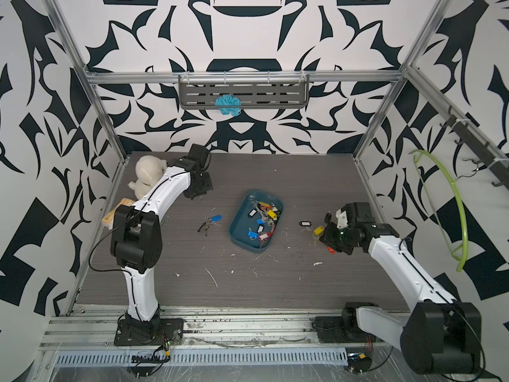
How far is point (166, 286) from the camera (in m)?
0.849
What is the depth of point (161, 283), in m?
0.853
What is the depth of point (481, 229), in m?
0.666
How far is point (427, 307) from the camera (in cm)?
41.4
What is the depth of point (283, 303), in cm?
81.1
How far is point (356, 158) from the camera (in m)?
1.263
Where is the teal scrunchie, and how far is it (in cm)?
(229, 104), 92.4 cm
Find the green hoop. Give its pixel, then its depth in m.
(448, 177), 0.711 m
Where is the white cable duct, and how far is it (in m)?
(178, 356), 0.716 m
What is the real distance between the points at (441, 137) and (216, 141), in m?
0.852
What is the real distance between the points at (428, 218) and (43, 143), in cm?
124.2
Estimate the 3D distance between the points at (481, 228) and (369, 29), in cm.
68.7
